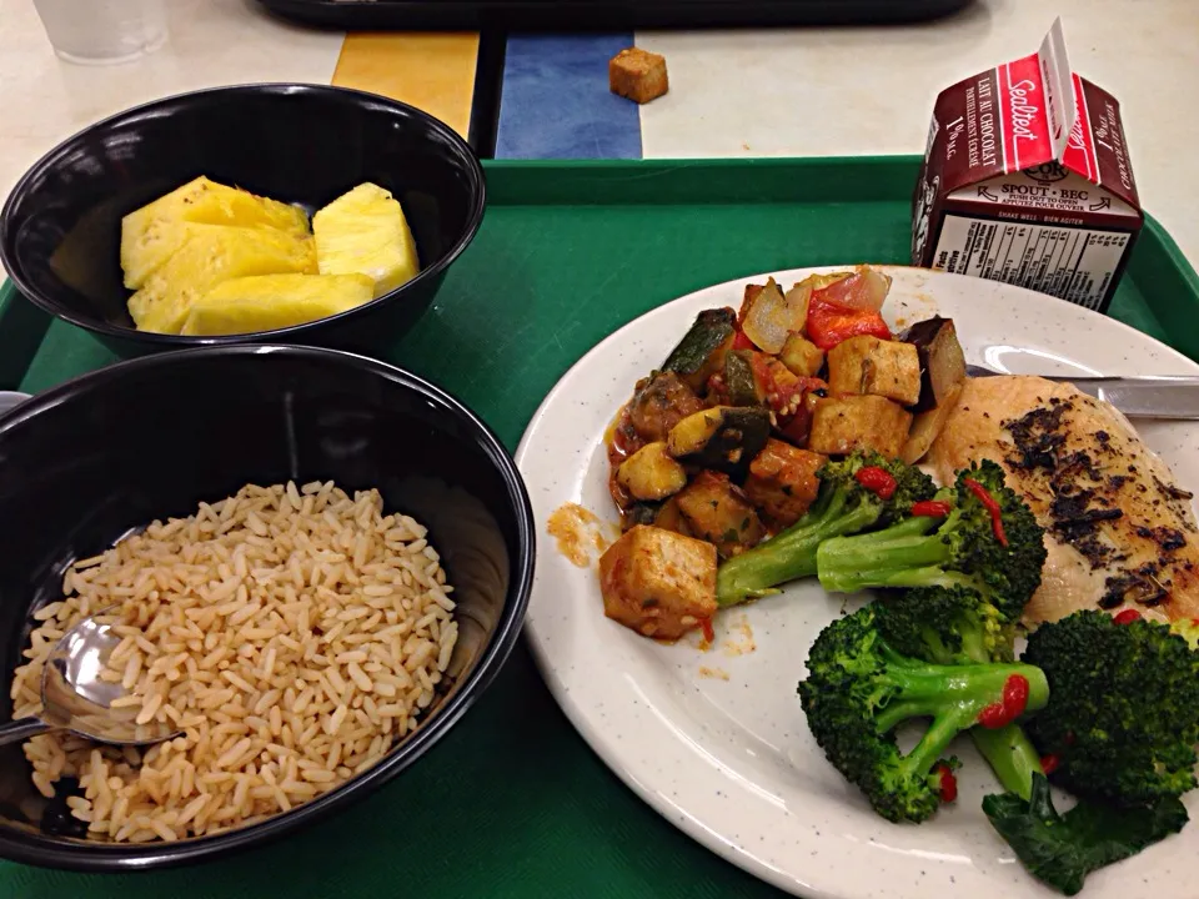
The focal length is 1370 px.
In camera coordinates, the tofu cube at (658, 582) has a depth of 15.7 inches.
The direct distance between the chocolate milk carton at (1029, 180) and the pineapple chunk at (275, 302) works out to 10.4 inches.
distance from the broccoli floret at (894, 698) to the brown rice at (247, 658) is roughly 7.1 inches
